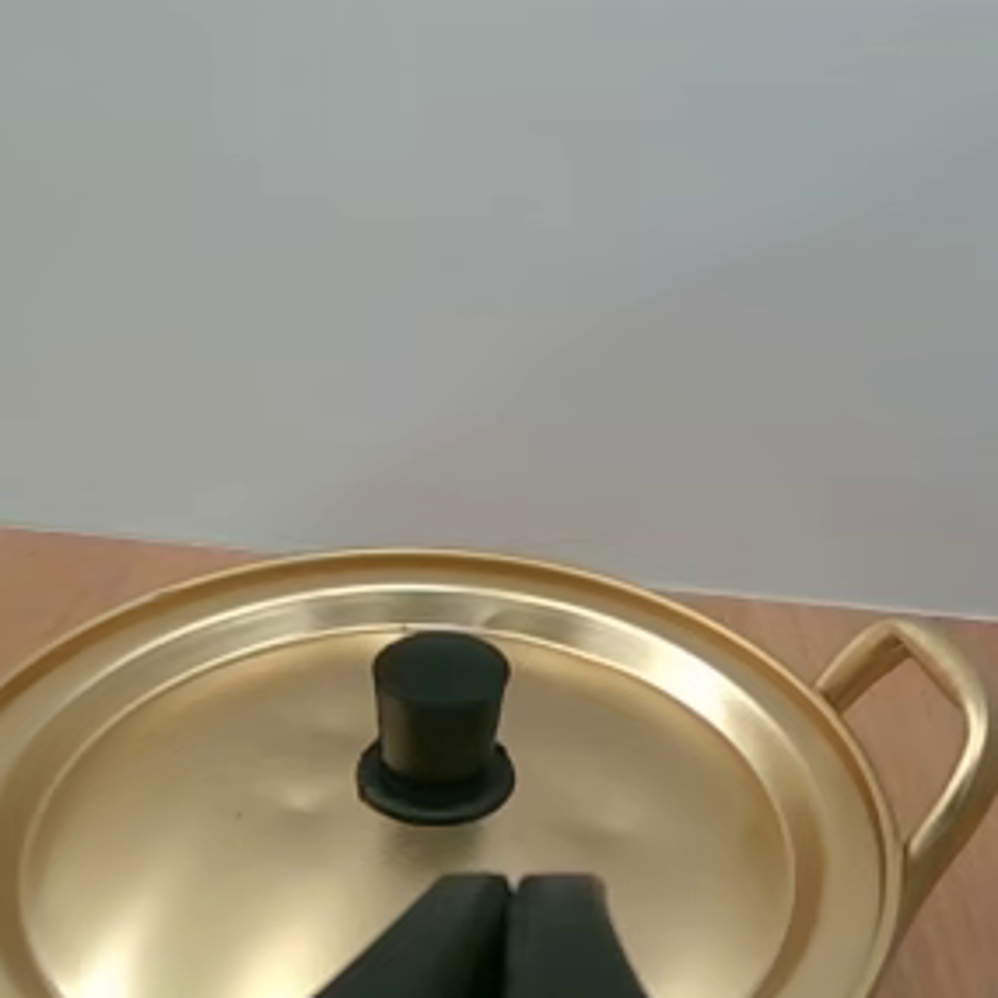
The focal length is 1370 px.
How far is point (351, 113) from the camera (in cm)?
36.8
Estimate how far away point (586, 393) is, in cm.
41.3
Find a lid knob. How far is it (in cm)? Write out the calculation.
Location: (435, 772)
Edges: (435, 632), (435, 824)
Size in pixels = 824 - 632 = 192 px
Physical size ≈ 3.2 cm
Distance from the camera = focal length × physical size / size in pixels = 1370 × 3.2 / 192 = 22.8 cm
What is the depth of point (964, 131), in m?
0.37
